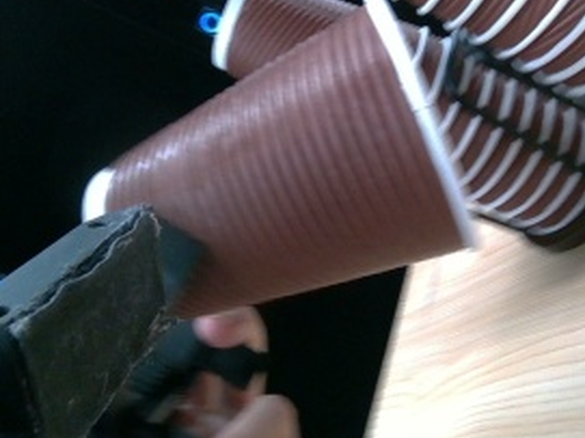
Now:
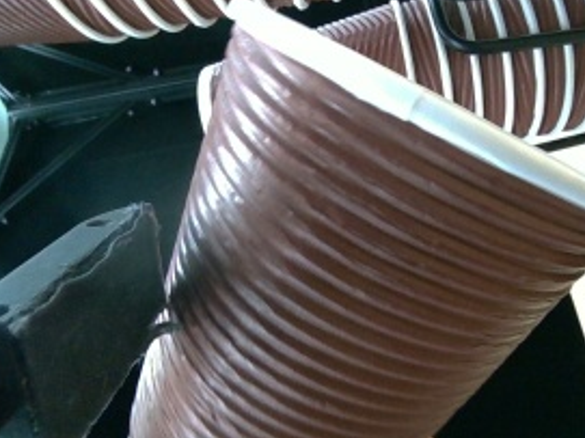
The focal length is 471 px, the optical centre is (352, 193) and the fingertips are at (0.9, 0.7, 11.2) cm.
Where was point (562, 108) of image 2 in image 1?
[487, 182]
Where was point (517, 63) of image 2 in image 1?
[478, 130]
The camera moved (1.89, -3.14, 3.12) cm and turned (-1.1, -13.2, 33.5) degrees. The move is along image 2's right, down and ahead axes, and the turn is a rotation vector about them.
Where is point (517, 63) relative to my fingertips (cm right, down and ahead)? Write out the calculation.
In image 1: (478, 130)
Lens distortion: small
Without the rotation = (478, 130) rotated by (1.1, 13.2, -33.5) degrees = (532, 19)
Shift in y = 19 - 63 = -44 px
Pixels from centre = 19 - 193 = -174 px
Depth = (focal length * move down - pixels from centre * move ahead) / shift = (471 * (-3.14) - (-174) * 3.12) / (-44) = (-1478.94 - (-542.88)) / (-44) = -936.06 / (-44) = 21.3 cm
Right of the camera = (x - centre x) * depth / focal length = (517 - 352) * 21.3 / 471 = 7.5 cm
Down from the camera = (y - centre y) * depth / focal length = (63 - 193) * 21.3 / 471 = -5.9 cm
Offset = (right, down, depth) - fingertips = (7.5, -5.9, 21.3) - (0.9, 0.7, 11.2) = (6.6, -6.6, 10.1) cm
If I closed now, would that point be between the fingertips? no
